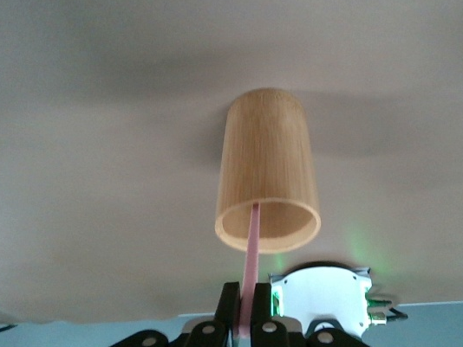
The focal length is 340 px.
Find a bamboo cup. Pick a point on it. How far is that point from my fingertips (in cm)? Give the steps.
Where the fingertips would meet: pixel (247, 298), depth ≈ 16.4 cm
Bamboo cup: pixel (266, 156), depth ≈ 25.7 cm
Ahead = object depth - fingertip depth = 25.7 - 16.4 = 9.3 cm
Right of the fingertips ≈ 0.8 cm
Down from the fingertips ≈ -7.6 cm
Distance = √(ahead² + right² + down²) = √(9.3² + 0.8² + (-7.6)²) = 12.0 cm
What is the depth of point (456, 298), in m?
0.721
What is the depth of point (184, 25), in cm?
26.5
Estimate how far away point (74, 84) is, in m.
0.306
